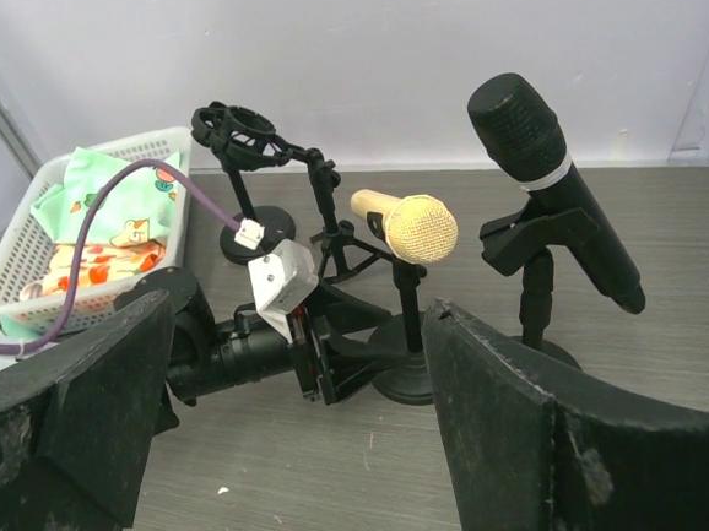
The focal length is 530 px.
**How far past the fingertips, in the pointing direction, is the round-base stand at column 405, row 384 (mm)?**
154 mm

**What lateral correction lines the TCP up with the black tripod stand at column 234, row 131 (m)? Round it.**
0.06 m to the left

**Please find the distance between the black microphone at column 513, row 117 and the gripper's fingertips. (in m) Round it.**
0.22 m

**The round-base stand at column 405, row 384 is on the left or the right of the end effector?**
right

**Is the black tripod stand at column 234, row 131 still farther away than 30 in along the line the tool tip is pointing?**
no

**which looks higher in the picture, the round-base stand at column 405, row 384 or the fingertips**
the fingertips

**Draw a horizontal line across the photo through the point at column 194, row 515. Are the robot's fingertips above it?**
yes

